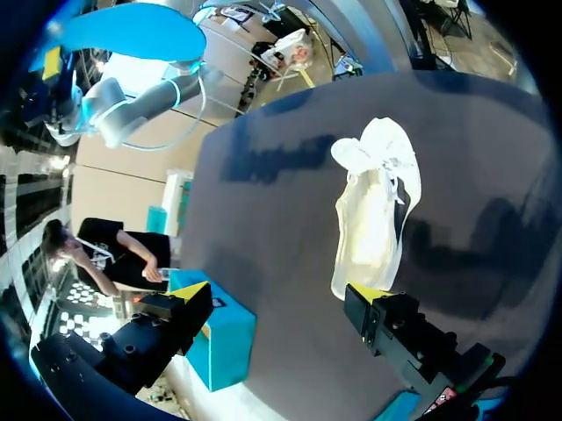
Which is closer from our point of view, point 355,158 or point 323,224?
point 355,158

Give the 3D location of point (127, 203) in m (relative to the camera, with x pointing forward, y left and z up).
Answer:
(1.514, 1.639, 0.129)

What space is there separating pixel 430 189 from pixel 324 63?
1.919 m

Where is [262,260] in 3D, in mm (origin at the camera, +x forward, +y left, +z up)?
(459, 44, -114)

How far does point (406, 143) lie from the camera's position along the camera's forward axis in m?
0.212

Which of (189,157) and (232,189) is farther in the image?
(189,157)

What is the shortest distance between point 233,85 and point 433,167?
103.57 inches

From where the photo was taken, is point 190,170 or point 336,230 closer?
point 336,230

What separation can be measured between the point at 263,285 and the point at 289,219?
0.179 meters

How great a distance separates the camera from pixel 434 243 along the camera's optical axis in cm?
21.0

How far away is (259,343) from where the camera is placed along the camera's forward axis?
0.422 meters

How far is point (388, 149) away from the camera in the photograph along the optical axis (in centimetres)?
20.4

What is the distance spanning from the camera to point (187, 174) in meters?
1.510

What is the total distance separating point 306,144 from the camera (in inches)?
16.25

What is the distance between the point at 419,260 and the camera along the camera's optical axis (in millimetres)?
223

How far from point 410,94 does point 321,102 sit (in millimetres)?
222

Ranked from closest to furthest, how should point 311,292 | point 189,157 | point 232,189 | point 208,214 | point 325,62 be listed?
point 311,292 → point 232,189 → point 208,214 → point 325,62 → point 189,157

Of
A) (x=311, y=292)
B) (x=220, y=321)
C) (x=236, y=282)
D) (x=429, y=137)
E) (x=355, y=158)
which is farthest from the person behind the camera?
(x=236, y=282)

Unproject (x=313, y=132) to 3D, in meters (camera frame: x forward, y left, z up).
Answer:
(0.402, -0.079, 0.196)

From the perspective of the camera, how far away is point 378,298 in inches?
2.91

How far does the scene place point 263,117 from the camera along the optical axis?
54.5cm

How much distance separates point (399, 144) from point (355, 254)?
0.163 meters

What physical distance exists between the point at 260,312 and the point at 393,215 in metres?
0.399
